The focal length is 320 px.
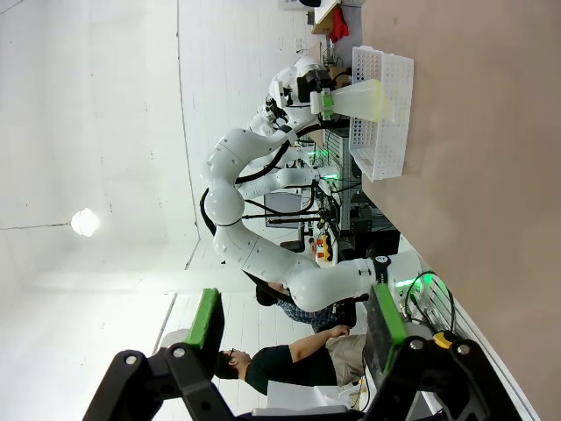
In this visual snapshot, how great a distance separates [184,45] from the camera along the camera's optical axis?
3784 millimetres

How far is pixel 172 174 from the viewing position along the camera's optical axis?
4.401 meters

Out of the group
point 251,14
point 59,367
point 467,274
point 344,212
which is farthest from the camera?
point 251,14

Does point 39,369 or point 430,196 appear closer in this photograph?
point 430,196

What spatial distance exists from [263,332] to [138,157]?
293.1 centimetres

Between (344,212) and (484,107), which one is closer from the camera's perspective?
(484,107)

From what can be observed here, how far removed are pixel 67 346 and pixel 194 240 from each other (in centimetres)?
262.9

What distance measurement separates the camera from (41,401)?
1.851 m

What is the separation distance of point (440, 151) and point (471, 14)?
24.8 cm

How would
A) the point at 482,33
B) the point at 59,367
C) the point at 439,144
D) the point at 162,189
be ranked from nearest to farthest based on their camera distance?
the point at 482,33 < the point at 439,144 < the point at 59,367 < the point at 162,189

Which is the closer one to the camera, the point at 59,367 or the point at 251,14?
the point at 59,367

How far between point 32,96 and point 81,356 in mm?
3364

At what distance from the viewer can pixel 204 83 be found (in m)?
4.061

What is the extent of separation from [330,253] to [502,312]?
186.7 cm

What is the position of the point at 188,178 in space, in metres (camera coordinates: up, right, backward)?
(0.523, -1.370, -4.488)

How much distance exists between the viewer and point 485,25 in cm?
32.2

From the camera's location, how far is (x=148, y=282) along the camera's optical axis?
375.4cm

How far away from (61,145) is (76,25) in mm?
1722

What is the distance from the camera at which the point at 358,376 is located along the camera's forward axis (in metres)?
1.272

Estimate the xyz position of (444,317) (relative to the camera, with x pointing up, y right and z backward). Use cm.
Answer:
(-27.1, 43.0, -73.6)

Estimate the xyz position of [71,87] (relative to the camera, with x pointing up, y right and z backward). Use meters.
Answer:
(1.761, -2.919, -3.483)

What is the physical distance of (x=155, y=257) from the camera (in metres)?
4.305

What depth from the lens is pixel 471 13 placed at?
343mm
